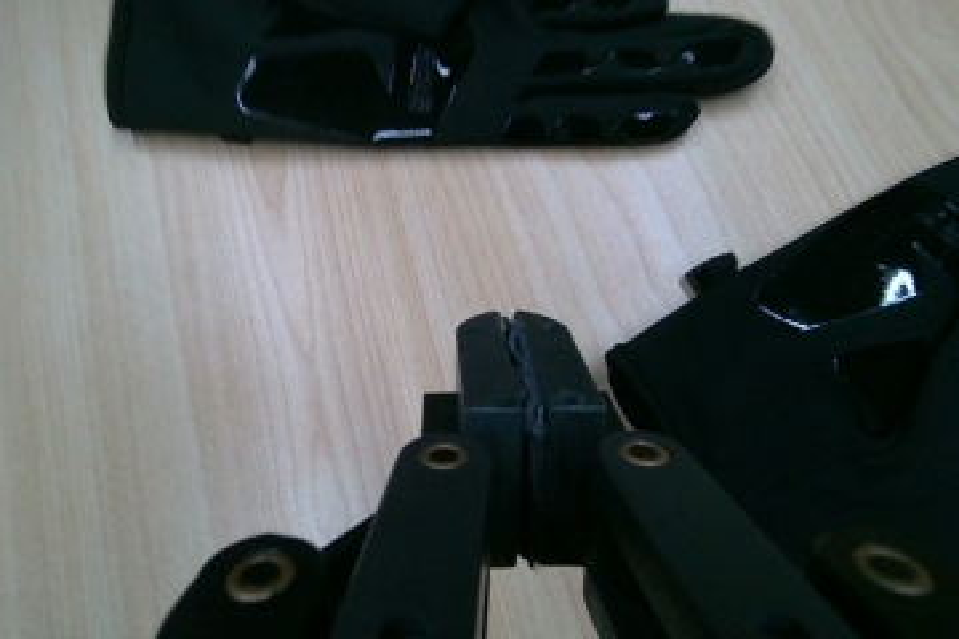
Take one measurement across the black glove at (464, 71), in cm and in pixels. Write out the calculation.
Real span ≈ 21.6 cm
Edge pixels: (107, 71), (765, 71)
Span in pixels = 765 - 107 = 658 px
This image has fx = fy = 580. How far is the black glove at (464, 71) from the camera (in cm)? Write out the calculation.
Depth = focal length * real span / span in pixels = 580 * 21.6 / 658 = 19.0 cm
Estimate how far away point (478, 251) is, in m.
0.184
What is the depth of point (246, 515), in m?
0.165
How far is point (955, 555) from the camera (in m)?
0.146
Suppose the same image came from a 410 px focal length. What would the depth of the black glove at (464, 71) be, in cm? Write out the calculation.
Depth = focal length * real span / span in pixels = 410 * 21.6 / 658 = 13.5 cm
